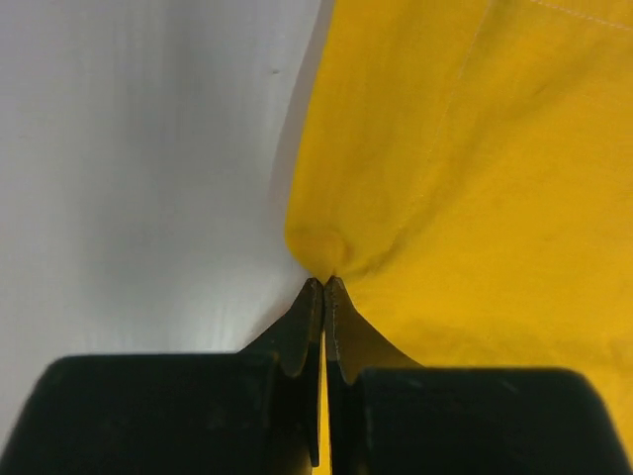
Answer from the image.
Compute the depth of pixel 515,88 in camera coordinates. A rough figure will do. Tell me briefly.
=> Roughly 0.13 meters.
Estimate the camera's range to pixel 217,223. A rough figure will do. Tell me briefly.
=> Maybe 0.14 meters.
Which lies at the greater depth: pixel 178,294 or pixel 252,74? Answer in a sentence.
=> I'd go with pixel 178,294.
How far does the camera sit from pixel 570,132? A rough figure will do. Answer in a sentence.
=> Its depth is about 0.14 meters.
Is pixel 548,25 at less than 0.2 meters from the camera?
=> yep
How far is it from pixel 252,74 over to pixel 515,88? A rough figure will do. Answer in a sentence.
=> I'd say 0.09 meters.
